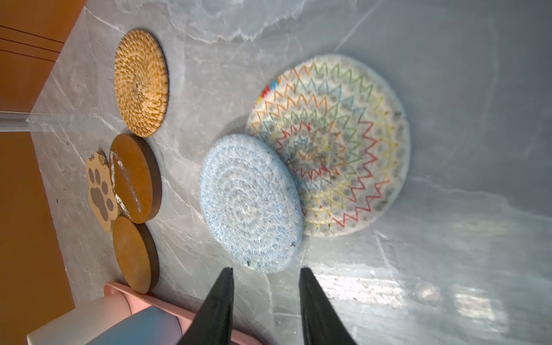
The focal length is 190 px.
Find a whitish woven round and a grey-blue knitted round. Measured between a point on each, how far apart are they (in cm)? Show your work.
Whitish woven round: at (343, 143), depth ≈ 11.2 cm
Grey-blue knitted round: at (250, 203), depth ≈ 14.8 cm
Offset in the image plane ≈ 6.9 cm
Depth offset = 14.8 − 11.2 = 3.6 cm
Straight-line distance = √(offset in the image plane² + depth offset²) = √(6.9² + 3.6²) = 7.8 cm
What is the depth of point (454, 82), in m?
0.09
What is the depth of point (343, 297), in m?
0.13
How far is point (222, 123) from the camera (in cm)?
16.6
